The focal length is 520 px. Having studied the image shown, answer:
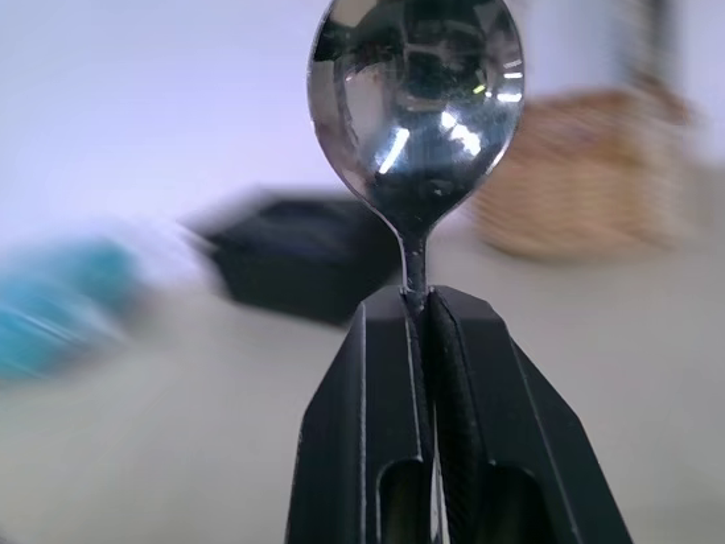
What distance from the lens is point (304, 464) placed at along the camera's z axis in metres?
0.060

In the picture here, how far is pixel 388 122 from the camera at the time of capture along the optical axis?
106 mm

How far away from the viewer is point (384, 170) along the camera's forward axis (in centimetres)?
10.7

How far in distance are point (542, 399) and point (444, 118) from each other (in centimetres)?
6.3

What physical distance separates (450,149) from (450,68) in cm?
1.7

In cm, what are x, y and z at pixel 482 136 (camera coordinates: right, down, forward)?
(2.5, -2.8, 11.0)

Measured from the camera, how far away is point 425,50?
4.20 inches

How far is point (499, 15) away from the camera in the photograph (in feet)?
0.357

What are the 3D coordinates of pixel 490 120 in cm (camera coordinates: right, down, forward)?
(2.6, -3.1, 10.9)

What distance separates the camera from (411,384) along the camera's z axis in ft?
0.216

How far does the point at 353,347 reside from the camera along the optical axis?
74 mm

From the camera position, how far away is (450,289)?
94 mm

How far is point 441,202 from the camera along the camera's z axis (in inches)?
4.30

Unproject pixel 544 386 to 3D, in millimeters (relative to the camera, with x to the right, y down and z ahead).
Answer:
(24, 15, 69)
